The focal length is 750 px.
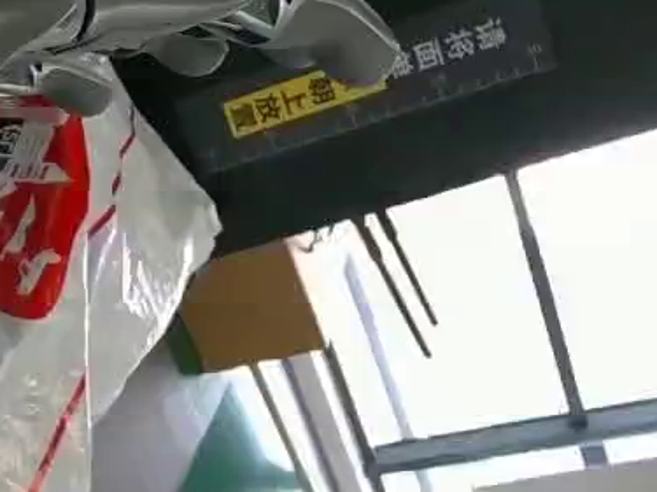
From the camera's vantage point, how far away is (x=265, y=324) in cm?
65.3

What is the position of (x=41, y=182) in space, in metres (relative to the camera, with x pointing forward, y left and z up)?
(0.283, 0.114, 0.025)

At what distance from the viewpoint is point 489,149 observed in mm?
448

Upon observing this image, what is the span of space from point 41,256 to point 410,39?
0.831ft

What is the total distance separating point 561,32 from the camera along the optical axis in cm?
42.3

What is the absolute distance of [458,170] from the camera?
455 millimetres

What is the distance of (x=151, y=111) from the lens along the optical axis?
1.510 ft

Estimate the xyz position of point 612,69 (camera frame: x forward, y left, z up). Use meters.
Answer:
(0.427, -0.148, 0.094)

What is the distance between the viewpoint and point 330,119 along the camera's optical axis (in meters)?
0.452

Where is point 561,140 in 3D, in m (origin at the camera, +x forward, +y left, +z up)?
(0.443, -0.127, 0.059)

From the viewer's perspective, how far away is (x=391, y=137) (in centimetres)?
45.3

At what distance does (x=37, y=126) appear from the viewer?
0.960ft

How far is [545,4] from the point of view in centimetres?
41.9
